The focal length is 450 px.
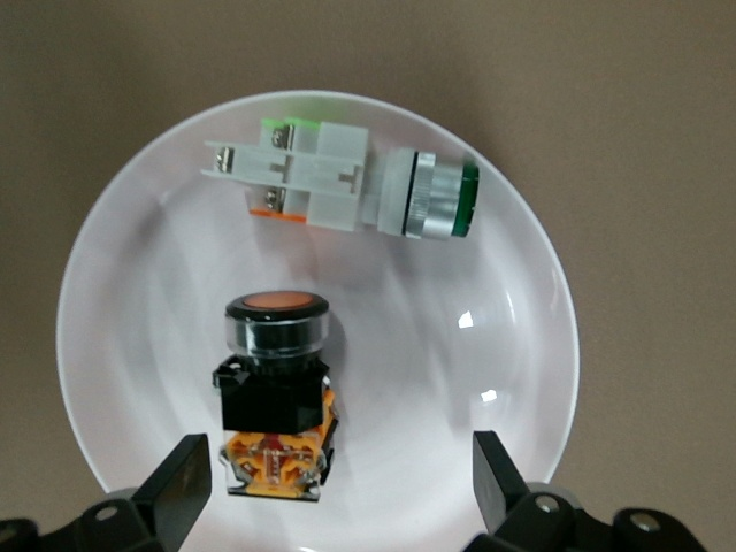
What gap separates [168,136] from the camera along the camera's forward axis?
149mm

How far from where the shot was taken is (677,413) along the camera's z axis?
162mm

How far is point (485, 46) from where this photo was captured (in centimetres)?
15.5

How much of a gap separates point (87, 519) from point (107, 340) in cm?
8.6

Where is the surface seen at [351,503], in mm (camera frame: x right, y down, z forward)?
(-8, 89, 175)

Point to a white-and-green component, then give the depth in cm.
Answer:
[345, 182], 12.8 cm

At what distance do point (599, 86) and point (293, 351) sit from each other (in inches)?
5.40

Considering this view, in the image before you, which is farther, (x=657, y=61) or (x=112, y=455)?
(x=112, y=455)

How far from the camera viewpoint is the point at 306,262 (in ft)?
0.551

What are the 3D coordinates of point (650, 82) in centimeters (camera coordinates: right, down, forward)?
(9.5, -6.7, 15.0)

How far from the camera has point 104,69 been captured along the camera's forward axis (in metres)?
0.169

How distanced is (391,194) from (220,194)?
71mm

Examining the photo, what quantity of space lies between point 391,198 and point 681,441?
140 millimetres

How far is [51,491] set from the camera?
19.1 cm

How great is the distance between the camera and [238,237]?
0.169m

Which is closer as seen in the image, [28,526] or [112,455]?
[28,526]

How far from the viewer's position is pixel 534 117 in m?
0.156

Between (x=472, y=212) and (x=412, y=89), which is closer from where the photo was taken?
(x=472, y=212)

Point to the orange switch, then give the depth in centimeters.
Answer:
(276,391), 14.4 centimeters
